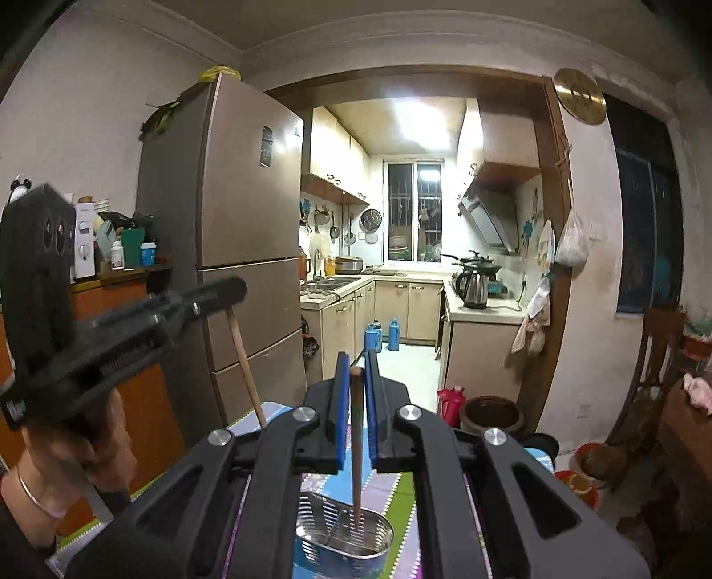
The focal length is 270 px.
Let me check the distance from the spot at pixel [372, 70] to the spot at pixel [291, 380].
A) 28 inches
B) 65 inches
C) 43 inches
B
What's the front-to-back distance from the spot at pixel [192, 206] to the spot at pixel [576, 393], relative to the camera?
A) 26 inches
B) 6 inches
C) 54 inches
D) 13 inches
D
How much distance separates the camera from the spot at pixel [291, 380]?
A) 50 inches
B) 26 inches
A
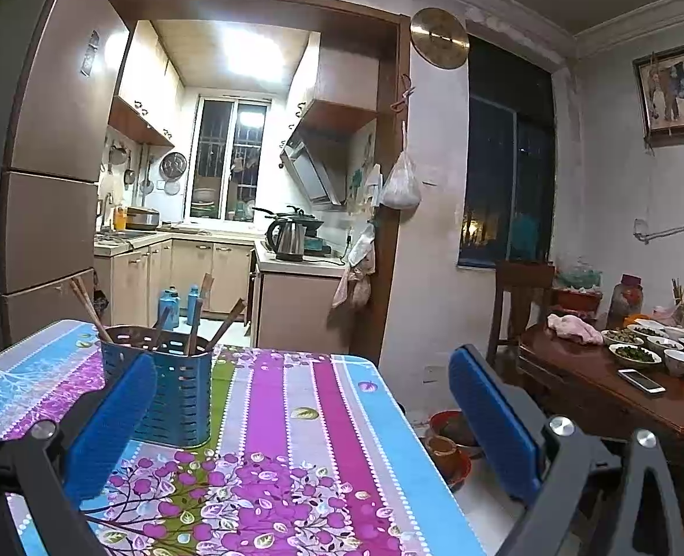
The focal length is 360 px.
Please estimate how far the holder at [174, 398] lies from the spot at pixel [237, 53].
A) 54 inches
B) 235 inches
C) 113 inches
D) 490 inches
C
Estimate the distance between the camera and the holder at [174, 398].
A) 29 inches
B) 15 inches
B
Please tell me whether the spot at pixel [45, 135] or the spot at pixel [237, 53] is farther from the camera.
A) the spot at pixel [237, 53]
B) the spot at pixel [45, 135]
A
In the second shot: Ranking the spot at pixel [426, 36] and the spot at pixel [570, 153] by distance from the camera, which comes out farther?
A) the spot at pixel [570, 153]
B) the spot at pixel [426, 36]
A
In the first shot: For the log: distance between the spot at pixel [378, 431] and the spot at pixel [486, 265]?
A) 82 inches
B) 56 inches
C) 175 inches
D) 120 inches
A
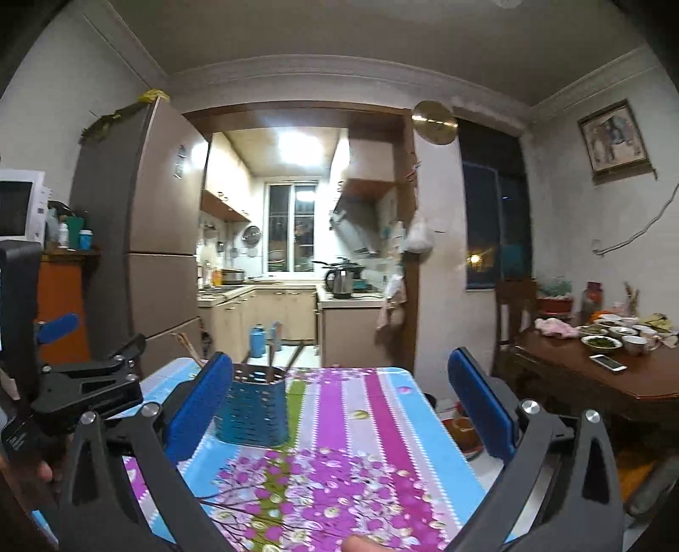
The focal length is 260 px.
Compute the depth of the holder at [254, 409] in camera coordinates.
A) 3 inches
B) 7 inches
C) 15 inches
C
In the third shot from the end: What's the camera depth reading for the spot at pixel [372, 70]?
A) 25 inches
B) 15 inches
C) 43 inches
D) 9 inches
C
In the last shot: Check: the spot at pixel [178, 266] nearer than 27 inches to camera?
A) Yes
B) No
B
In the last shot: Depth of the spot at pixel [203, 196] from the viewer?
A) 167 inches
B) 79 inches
B
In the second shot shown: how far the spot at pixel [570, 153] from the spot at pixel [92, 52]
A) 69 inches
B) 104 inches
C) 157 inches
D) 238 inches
B
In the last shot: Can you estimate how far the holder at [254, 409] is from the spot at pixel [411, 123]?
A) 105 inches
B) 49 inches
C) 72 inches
C
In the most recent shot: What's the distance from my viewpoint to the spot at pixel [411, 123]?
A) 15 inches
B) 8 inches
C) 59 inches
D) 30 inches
C
